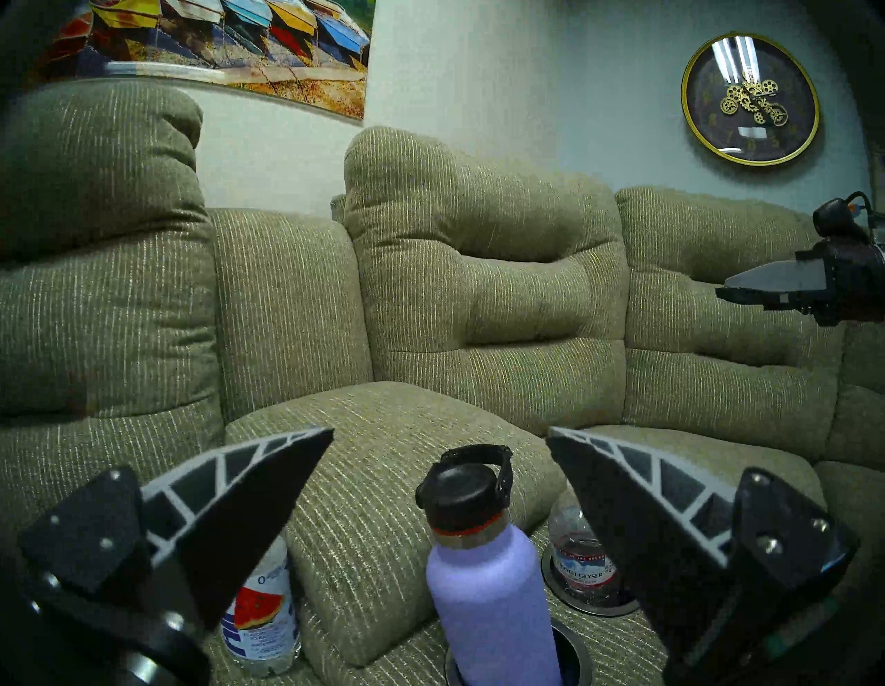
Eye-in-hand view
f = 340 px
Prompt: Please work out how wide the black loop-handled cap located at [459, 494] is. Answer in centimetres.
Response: 5.8 cm

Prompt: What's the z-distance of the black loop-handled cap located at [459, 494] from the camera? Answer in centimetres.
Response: 19.0 cm

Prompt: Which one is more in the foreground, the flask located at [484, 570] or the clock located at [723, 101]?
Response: The flask

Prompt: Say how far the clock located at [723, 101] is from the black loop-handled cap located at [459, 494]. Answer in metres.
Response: 1.692 m

